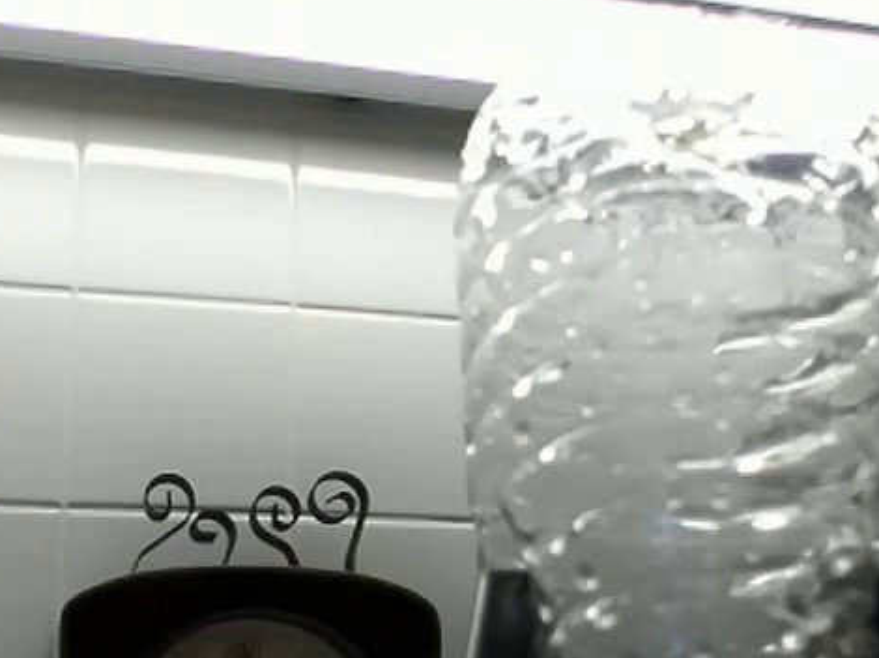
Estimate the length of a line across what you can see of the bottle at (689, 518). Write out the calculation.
Real size ≈ 4.3 cm
Edges: (476, 517), (876, 519)
Size in the image = sqrt((876 - 476)^2 + (519 - 517)^2) = 400 px
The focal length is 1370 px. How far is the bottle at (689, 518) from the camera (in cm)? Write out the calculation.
Distance = focal length * real size / size in the image = 1370 * 4.3 / 400 = 14.7 cm
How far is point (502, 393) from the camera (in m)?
0.152
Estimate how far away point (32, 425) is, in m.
0.700
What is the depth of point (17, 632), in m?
0.678
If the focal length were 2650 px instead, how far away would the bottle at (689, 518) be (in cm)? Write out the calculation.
Distance = focal length * real size / size in the image = 2650 * 4.3 / 400 = 28.5 cm
